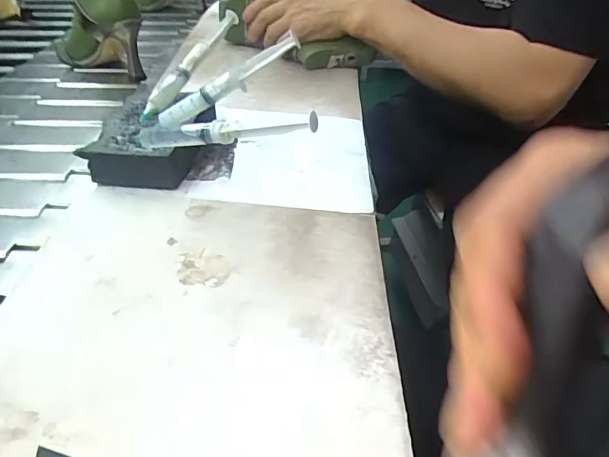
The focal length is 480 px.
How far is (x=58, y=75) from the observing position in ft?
2.563

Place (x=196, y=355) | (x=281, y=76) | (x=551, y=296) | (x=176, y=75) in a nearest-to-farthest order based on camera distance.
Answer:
(x=551, y=296)
(x=196, y=355)
(x=176, y=75)
(x=281, y=76)

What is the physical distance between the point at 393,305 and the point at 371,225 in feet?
3.349

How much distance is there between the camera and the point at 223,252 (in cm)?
35.0

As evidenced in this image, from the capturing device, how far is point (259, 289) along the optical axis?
319mm

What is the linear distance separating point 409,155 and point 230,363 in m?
0.631

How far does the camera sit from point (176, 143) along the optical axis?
0.395 m

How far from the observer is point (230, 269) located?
336 millimetres

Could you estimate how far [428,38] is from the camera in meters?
0.574

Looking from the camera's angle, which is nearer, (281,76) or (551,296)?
(551,296)

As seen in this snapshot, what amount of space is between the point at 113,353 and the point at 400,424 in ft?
0.547

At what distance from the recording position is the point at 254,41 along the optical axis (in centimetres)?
72.1

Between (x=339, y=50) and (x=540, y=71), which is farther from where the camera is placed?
(x=339, y=50)

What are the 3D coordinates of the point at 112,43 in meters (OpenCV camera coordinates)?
(-0.307, -0.296, 0.769)

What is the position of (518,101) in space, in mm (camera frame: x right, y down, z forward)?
(244, -145, 549)

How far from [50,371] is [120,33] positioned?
23.29 inches

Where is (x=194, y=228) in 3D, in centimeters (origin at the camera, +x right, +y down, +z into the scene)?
(-8.5, 0.0, 37.0)

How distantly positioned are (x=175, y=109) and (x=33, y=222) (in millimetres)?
195

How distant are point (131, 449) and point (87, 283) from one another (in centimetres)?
13.1

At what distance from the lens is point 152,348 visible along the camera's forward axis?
28.4 centimetres

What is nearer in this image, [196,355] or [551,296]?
[551,296]

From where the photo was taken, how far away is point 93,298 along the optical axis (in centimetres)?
31.6

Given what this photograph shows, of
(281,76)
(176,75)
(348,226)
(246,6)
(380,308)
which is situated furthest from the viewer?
(246,6)
